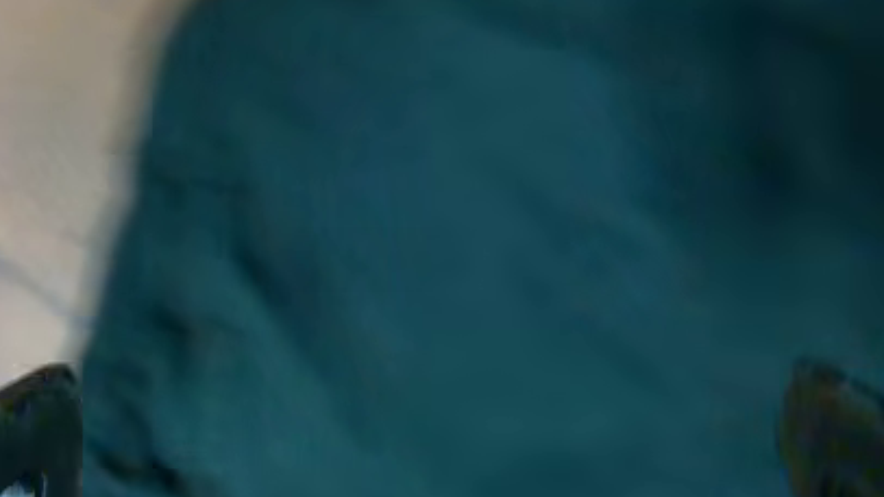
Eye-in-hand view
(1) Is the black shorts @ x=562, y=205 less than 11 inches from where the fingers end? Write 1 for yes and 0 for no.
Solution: 1
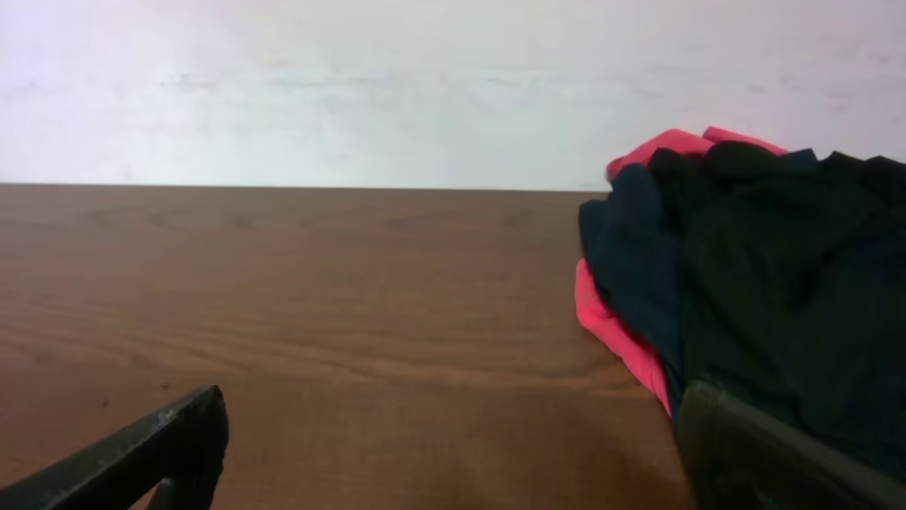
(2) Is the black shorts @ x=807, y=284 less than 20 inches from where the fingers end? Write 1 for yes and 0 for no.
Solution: 1
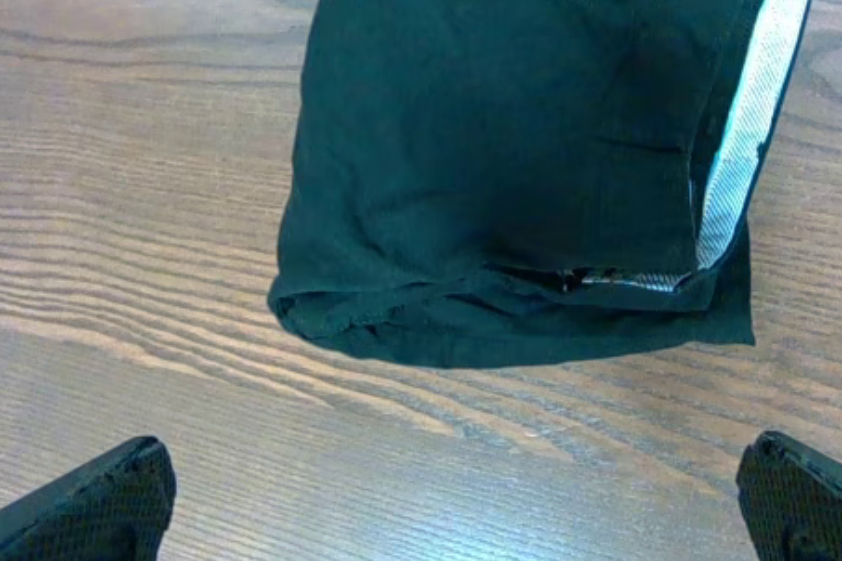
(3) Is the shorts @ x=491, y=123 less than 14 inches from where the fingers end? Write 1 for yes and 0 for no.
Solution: 1
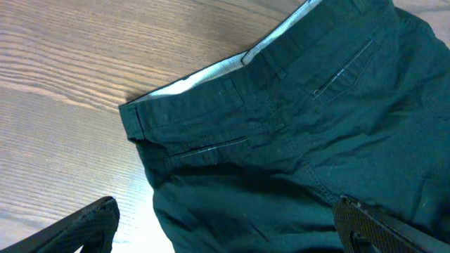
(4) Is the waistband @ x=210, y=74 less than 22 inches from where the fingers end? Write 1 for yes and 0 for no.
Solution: 1
